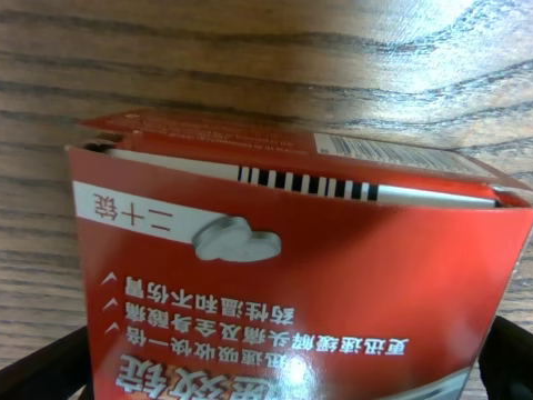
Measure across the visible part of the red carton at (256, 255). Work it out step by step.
True size ~ 6.8 cm
Opposite edges: (81, 255), (519, 255)
Size in pixels = 519 - 81 = 438 px
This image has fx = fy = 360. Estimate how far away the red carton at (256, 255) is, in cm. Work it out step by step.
Distance = focal length * true size / size in pixels = 360 * 6.8 / 438 = 5.6 cm
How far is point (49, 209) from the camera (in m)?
0.088
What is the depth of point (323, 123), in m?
0.079
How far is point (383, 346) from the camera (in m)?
0.060
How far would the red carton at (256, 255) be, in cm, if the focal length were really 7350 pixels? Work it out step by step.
Distance = focal length * true size / size in pixels = 7350 * 6.8 / 438 = 114.1 cm
